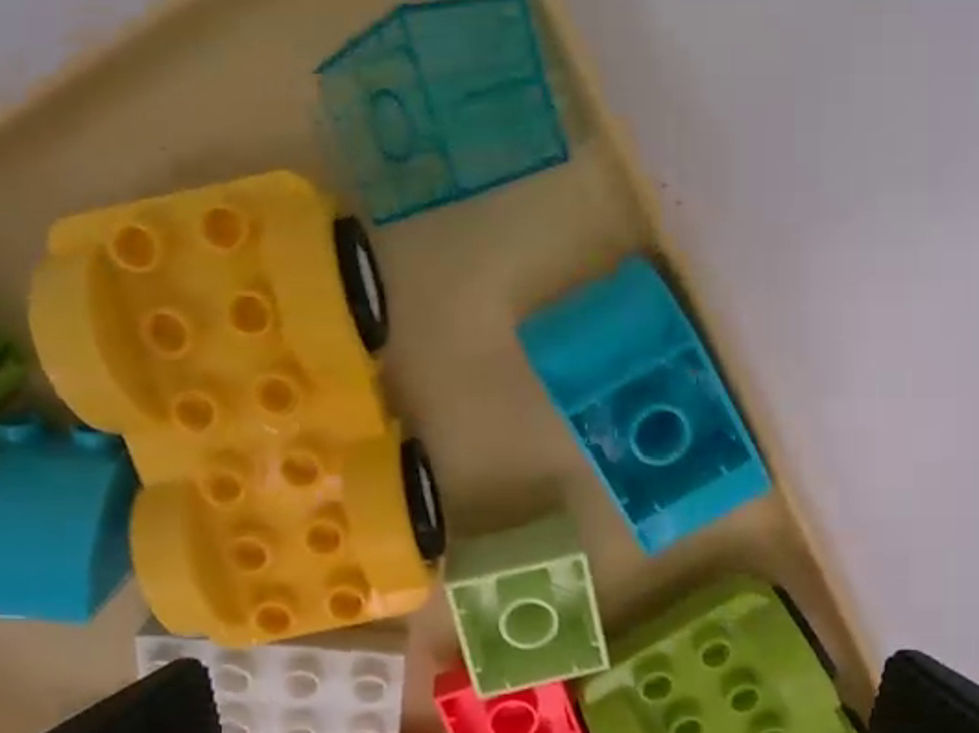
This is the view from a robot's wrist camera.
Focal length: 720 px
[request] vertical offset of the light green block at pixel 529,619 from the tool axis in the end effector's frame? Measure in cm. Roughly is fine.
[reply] down by 4
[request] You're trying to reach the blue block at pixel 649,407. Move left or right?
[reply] right
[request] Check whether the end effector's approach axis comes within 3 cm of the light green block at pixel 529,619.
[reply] no
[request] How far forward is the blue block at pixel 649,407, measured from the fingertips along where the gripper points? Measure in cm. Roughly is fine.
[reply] 7
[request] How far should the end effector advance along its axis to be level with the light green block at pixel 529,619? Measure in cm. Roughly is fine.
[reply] 6
